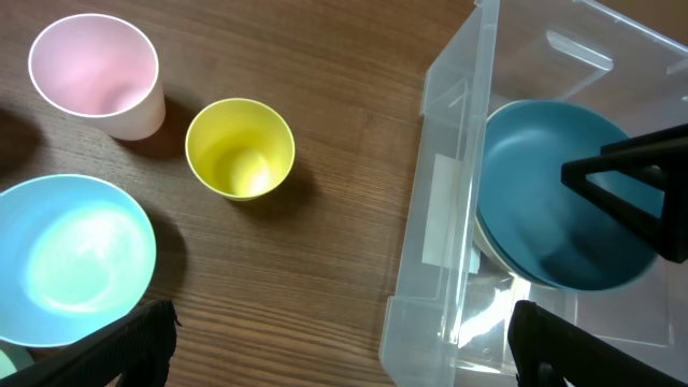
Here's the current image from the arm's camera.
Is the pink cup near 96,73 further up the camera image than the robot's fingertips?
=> Yes.
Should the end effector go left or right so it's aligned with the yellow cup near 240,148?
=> Confirmed: left.
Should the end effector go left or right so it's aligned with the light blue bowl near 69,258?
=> Confirmed: left.
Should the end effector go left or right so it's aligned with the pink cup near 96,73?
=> Confirmed: left.
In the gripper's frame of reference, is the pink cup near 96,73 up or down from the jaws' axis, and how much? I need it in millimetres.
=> Move the gripper 37mm up.
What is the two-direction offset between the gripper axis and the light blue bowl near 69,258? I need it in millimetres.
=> Move 222mm to the left and 97mm down.
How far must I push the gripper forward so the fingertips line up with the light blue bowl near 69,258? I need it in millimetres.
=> 156mm in the pointing direction.
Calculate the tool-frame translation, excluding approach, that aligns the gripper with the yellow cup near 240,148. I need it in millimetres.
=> It's 98mm to the left and 33mm down.
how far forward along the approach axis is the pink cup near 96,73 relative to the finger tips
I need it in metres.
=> About 0.227m, forward only.
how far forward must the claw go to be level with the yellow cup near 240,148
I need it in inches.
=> I'd say 9.5in.
